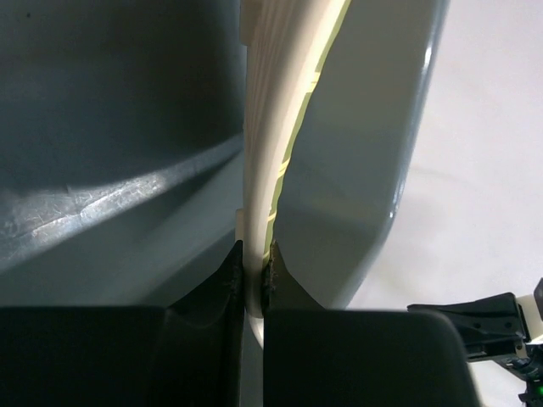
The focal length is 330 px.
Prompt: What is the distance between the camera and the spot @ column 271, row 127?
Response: 81 mm

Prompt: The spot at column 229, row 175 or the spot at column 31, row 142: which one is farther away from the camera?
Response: the spot at column 229, row 175

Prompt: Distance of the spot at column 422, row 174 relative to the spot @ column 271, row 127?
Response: 680 mm

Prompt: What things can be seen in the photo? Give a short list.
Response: gripper fingers, thin layered object, grey bin, white surface, part of another robot arm

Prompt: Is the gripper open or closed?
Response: closed on an object

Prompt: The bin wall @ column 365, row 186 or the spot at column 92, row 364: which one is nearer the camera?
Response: the spot at column 92, row 364

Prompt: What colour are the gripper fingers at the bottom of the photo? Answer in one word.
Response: black

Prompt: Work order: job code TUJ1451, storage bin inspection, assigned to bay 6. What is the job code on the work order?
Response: TUJ1451

